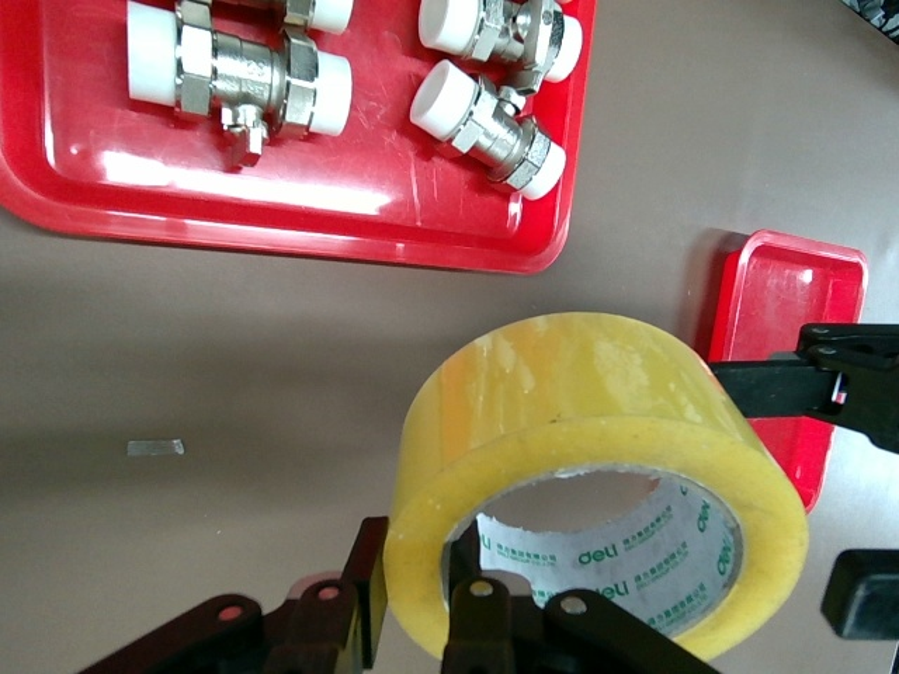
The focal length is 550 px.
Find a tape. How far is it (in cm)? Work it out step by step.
Pixel: (563, 396)
Endpoints: (397, 482), (792, 488)
Size in pixels = √((792 − 397)² + (488 − 482)²) = 395 px
True size ≈ 9.4 cm
Depth = focal length × true size ÷ size in pixels = 550 × 9.4 ÷ 395 = 13.1 cm
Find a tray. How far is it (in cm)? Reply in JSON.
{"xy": [101, 164], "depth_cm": 27.1}
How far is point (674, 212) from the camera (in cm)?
49.4
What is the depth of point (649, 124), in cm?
45.8
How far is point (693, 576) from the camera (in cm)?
16.2
